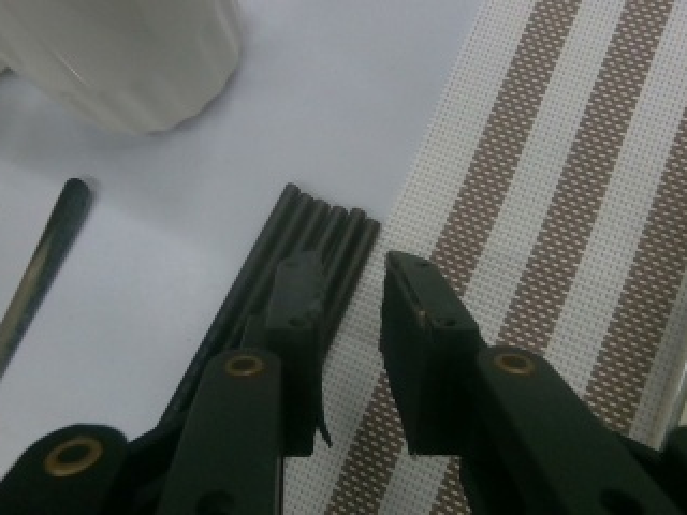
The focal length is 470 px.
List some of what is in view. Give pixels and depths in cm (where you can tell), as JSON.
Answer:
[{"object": "striped mat", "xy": [544, 215], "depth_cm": 12.4}, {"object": "black chopsticks", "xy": [275, 249]}]

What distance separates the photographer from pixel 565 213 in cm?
12.4

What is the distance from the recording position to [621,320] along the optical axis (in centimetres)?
11.7

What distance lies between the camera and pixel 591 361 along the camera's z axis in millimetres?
115

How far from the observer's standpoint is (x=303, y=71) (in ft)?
0.457

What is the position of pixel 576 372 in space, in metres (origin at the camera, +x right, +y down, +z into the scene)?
(0.055, 0.027, 0.115)

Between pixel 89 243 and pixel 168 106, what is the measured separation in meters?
0.047

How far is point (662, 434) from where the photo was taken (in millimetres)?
111

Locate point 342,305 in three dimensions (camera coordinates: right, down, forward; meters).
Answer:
(0.000, 0.013, 0.122)

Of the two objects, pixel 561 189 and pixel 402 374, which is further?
pixel 561 189

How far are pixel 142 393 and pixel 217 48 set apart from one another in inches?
3.76

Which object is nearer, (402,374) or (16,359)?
(402,374)

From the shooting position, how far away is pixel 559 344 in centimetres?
11.7

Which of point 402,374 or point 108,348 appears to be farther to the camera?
point 108,348

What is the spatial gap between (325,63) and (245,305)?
0.076 m

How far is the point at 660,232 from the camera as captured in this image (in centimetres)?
12.1

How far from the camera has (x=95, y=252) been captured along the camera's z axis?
13.2 centimetres

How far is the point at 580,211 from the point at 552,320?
29 mm
